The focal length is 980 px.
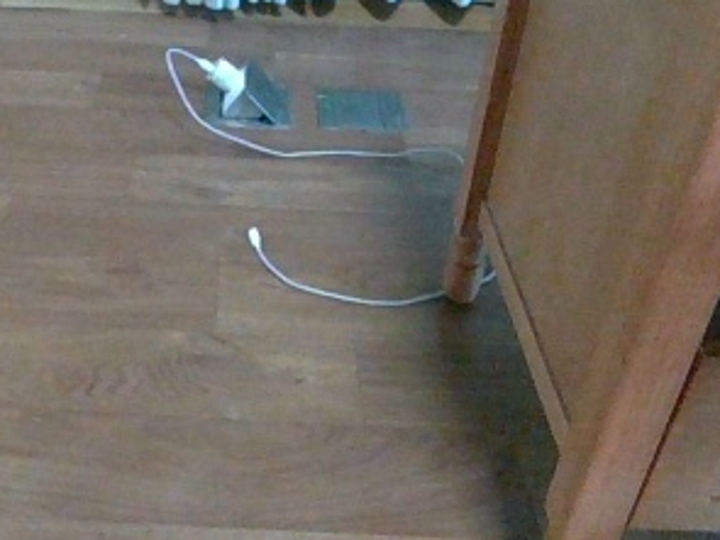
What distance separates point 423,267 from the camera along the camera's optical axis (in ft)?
3.534

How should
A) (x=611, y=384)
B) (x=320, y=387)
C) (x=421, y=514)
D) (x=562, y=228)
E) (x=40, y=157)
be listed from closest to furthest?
(x=611, y=384)
(x=562, y=228)
(x=421, y=514)
(x=320, y=387)
(x=40, y=157)

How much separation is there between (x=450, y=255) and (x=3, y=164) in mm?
555

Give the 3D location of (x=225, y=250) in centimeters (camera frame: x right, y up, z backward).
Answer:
(-14.8, 2.2, -106.0)

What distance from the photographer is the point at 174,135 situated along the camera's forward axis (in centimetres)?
125.2

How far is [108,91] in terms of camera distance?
1.338 meters

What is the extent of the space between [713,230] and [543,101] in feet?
0.902

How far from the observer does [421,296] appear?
3.383ft

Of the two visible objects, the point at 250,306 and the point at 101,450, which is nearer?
the point at 101,450

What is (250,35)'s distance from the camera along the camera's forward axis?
1549mm

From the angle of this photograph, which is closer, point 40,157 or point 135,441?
point 135,441

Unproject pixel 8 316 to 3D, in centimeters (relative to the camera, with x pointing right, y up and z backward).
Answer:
(-34.6, -4.6, -92.7)

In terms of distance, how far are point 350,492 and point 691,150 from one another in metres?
0.427

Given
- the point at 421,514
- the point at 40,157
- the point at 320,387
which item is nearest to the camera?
the point at 421,514

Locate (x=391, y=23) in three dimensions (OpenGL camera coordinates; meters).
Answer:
(0.050, 0.414, -1.641)

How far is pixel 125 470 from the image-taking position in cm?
79.3

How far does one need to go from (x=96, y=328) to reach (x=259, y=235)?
23.5 centimetres

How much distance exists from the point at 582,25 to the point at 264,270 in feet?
1.561

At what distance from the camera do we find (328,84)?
1423 mm

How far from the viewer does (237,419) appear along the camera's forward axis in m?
0.857

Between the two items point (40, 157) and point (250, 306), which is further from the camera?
point (40, 157)

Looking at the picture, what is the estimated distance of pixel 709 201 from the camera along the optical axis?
1.643ft

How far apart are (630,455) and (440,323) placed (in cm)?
40.0
